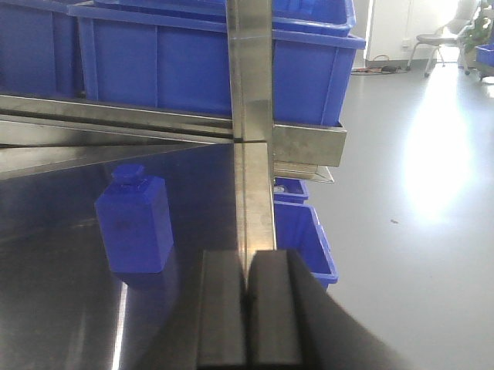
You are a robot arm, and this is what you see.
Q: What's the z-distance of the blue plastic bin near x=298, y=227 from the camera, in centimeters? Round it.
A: 115
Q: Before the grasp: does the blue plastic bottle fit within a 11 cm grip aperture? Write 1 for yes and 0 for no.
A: 1
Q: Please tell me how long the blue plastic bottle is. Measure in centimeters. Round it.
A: 9
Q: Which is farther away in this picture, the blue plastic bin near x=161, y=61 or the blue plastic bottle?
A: blue plastic bin
